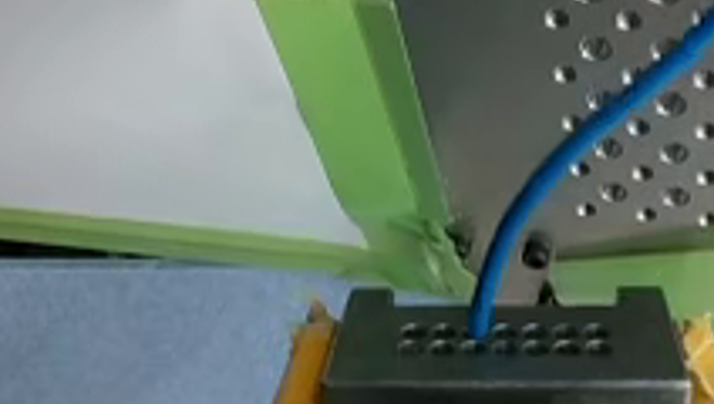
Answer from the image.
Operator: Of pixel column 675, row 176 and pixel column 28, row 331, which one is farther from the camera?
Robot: pixel column 28, row 331
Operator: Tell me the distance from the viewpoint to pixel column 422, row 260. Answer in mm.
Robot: 394 mm
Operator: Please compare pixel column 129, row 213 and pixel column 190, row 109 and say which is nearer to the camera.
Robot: pixel column 190, row 109
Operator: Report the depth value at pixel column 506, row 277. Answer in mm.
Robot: 375 mm
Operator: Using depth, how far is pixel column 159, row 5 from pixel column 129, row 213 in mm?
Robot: 136 mm
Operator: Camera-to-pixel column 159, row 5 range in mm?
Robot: 334 mm
